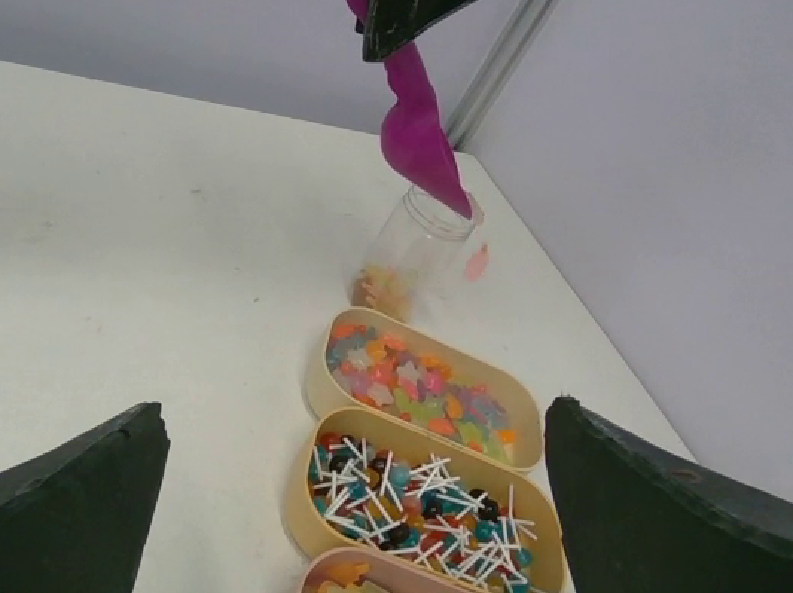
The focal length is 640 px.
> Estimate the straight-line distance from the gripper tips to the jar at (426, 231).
Measured from the fingertips, the jar at (426, 231) is 37.2 centimeters away.
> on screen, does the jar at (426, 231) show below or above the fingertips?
The jar at (426, 231) appears above the fingertips in the picture.
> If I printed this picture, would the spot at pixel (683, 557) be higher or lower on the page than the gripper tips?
The spot at pixel (683, 557) is lower in the picture.
